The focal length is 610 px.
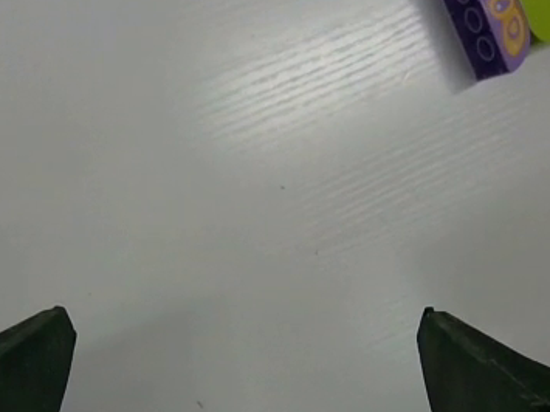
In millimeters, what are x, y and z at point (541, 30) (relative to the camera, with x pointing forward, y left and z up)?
(312, -134, 88)

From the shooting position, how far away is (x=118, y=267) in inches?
11.99

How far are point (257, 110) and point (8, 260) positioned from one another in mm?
145

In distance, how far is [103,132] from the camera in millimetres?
300

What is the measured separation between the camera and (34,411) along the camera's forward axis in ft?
0.407

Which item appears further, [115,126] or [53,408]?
[115,126]

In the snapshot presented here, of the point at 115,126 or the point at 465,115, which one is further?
the point at 465,115

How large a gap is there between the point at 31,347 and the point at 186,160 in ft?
0.630

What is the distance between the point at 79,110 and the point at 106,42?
1.39 inches

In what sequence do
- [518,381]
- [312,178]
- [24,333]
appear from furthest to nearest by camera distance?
[312,178], [24,333], [518,381]

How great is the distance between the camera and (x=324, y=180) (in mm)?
324

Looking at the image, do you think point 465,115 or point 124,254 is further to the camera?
point 465,115

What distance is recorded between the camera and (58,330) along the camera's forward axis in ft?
0.467

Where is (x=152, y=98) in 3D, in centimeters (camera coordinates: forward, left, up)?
(30.4, 6.1, 5.3)

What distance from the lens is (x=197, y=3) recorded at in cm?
30.6

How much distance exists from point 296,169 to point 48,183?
0.124m

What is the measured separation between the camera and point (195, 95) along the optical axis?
30.8 centimetres

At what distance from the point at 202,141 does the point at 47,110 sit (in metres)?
0.076

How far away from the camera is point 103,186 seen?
301 millimetres

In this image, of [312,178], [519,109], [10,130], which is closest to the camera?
[10,130]

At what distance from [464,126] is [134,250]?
0.625 ft

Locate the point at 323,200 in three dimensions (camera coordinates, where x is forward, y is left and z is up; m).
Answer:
(0.325, -0.025, 0.003)

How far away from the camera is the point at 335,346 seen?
1.083 feet
